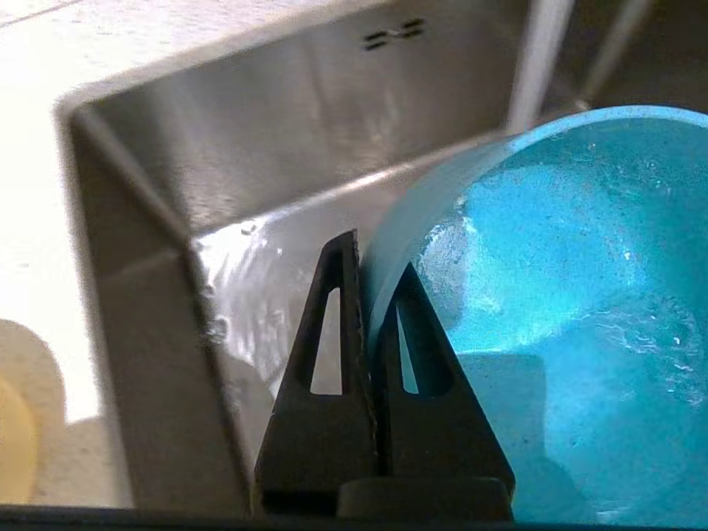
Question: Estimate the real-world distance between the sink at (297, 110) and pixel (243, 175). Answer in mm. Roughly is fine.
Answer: 85 mm

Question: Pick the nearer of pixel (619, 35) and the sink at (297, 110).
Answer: the sink at (297, 110)

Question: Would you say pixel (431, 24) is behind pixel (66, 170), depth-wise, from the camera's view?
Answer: yep

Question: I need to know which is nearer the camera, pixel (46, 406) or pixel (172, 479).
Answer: pixel (46, 406)

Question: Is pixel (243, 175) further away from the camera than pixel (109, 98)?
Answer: yep

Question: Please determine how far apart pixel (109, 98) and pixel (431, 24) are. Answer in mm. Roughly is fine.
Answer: 248 mm

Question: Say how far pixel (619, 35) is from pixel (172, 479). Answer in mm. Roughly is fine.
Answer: 544 mm

